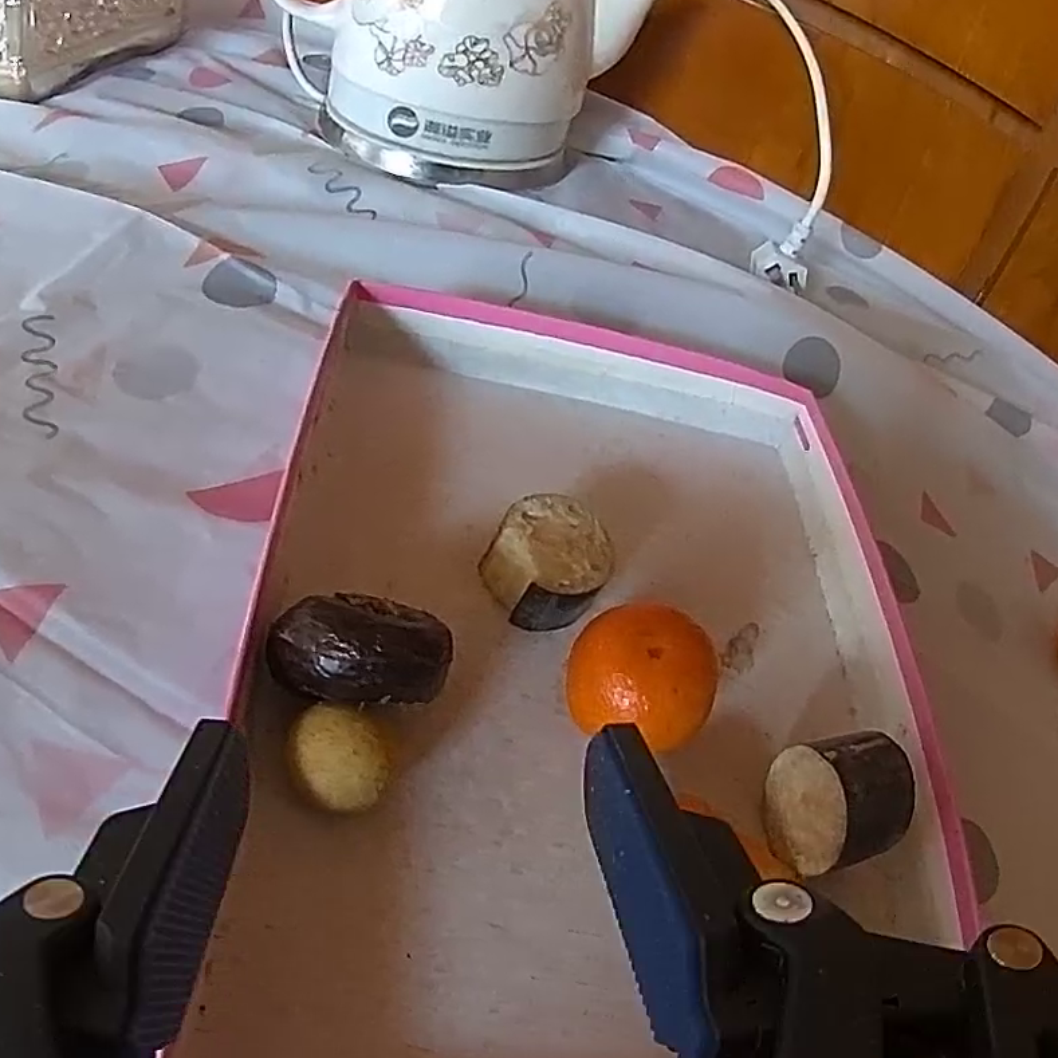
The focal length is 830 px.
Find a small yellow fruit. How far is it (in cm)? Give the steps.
Location: (337, 756)
Edges: (338, 706), (338, 813)
Span in pixels = 813 - 706 = 107 px
True span ≈ 2.4 cm
Depth = focal length * true span / span in pixels = 830 * 2.4 / 107 = 18.6 cm
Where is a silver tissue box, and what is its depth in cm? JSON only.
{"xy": [52, 6], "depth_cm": 40.6}
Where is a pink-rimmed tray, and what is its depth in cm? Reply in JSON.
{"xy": [554, 1019], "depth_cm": 15.8}
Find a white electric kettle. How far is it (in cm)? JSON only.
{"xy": [461, 32], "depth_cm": 36.6}
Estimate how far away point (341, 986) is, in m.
0.156
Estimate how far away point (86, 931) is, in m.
0.071
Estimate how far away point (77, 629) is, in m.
0.204
